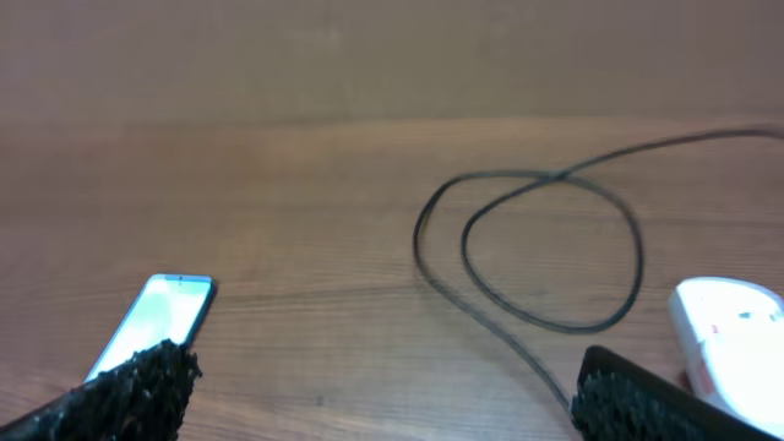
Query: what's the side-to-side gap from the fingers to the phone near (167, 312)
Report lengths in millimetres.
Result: left: 206 millimetres
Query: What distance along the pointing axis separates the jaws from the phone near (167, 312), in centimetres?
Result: about 22.3 centimetres
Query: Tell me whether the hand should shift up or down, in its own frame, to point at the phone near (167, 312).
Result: down
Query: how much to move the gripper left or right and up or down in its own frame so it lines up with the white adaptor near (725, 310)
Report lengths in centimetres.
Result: right: 23.5 centimetres, down: 10.2 centimetres
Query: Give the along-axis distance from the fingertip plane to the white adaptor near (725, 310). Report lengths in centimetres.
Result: about 15.4 centimetres
